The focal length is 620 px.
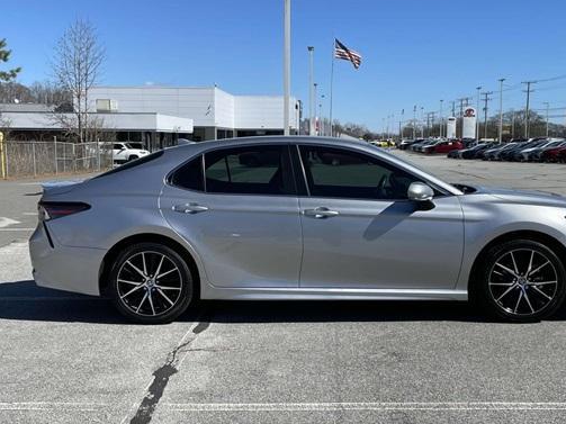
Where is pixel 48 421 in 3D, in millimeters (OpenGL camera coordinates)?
(-1359, -1217, -3683)

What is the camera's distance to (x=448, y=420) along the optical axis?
359 centimetres

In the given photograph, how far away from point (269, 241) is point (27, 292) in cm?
305

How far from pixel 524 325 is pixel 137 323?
3.34m

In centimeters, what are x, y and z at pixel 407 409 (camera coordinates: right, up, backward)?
(75, -119, -374)

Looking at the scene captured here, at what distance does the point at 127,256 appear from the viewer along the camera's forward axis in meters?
5.38

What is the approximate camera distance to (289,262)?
5.24 m

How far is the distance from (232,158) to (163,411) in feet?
7.89

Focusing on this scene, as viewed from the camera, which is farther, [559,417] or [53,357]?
[53,357]

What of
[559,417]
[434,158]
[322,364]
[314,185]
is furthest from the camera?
[434,158]

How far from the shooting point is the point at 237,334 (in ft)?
17.1

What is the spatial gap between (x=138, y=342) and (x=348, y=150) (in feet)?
7.80

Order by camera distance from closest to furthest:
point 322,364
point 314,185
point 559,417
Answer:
point 559,417 < point 322,364 < point 314,185

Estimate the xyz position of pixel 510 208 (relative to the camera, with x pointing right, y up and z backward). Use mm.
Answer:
(1897, 28, -5139)

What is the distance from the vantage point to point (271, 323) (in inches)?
216

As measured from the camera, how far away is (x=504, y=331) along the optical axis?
5.11m

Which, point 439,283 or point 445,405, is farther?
point 439,283

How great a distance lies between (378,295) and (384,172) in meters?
1.05

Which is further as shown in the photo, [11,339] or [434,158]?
[434,158]

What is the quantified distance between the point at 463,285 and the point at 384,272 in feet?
2.23

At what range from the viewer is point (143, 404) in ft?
12.8

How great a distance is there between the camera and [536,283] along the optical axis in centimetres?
520

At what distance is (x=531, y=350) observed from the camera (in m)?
4.67
